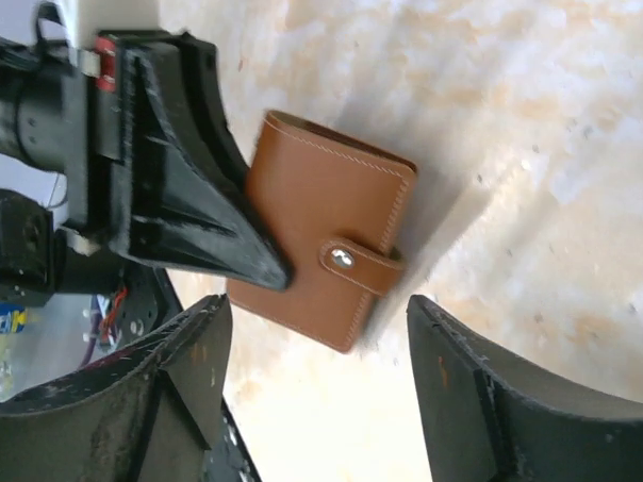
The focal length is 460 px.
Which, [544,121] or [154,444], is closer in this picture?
[154,444]

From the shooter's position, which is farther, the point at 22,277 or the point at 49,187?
the point at 49,187

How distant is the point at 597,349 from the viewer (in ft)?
0.531

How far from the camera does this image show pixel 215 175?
212mm

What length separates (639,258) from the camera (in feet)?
0.510

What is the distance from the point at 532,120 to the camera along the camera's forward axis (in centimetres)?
18.7

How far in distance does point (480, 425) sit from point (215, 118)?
18.8cm

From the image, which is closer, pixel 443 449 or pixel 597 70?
pixel 443 449

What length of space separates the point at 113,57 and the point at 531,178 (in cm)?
17.3

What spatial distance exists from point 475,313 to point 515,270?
26 mm

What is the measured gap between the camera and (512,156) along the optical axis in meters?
0.191

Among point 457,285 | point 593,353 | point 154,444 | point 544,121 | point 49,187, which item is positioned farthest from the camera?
point 49,187

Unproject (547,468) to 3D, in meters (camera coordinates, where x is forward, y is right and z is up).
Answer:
(0.057, 0.028, -0.028)

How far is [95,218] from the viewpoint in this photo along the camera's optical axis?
0.211 meters

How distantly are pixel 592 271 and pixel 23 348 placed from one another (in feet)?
2.678

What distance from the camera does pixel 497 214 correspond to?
0.636 ft

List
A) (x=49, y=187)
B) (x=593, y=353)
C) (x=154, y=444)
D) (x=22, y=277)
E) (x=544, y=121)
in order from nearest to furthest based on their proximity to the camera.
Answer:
(x=154, y=444)
(x=593, y=353)
(x=544, y=121)
(x=22, y=277)
(x=49, y=187)

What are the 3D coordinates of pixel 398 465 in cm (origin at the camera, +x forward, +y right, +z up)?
(21.8, 3.7, -10.7)

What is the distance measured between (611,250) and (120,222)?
0.205m

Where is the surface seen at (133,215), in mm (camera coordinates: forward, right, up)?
(214, -87, 12)

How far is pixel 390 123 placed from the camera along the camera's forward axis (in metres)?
0.241

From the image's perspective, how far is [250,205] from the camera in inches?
8.67

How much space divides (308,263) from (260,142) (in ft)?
0.200
